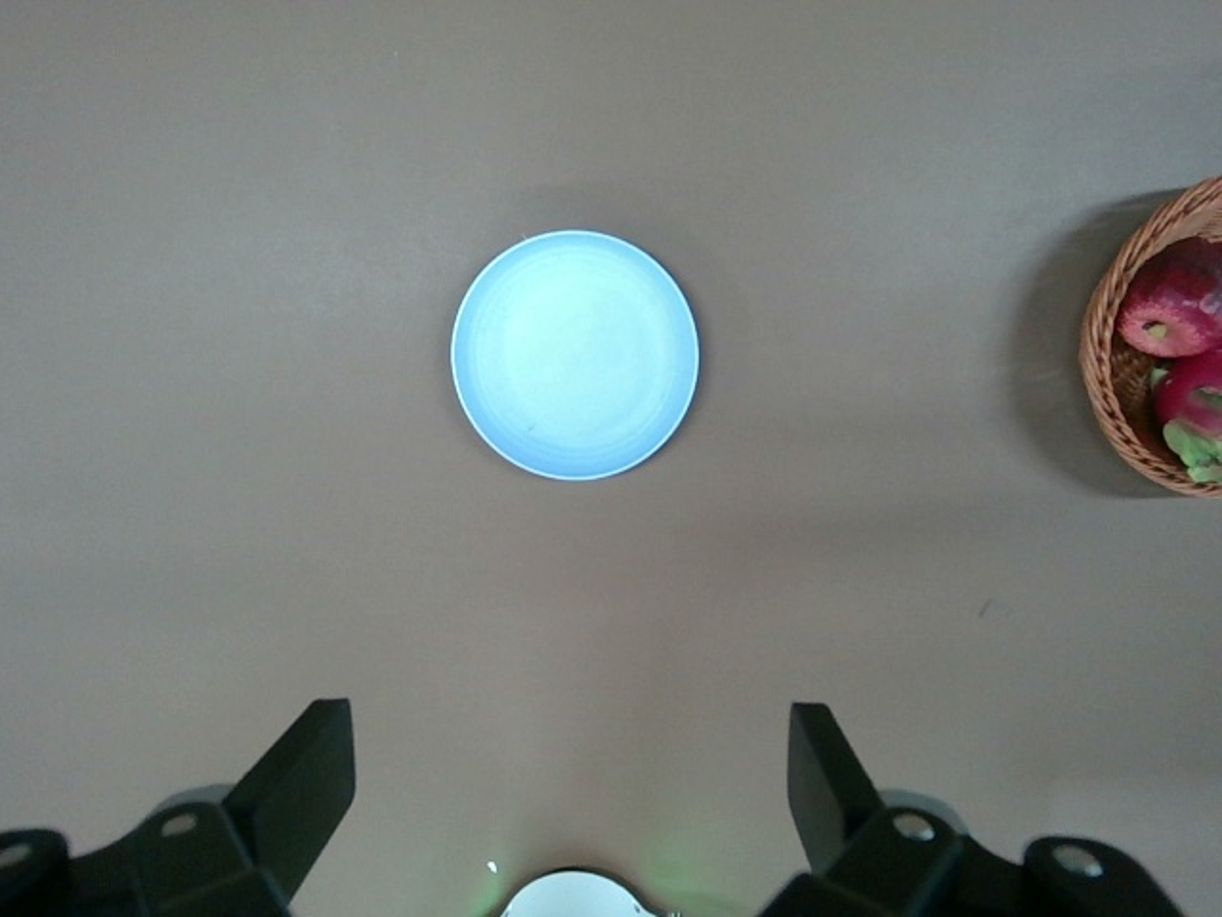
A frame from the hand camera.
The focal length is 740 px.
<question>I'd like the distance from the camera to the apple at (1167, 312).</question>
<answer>Depth: 50.8 centimeters.</answer>
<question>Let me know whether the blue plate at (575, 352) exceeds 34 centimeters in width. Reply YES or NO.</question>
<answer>NO</answer>
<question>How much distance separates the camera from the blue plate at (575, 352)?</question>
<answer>Looks like 60.9 centimeters.</answer>
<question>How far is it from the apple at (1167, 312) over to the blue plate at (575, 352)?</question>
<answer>42.7 centimeters or so.</answer>
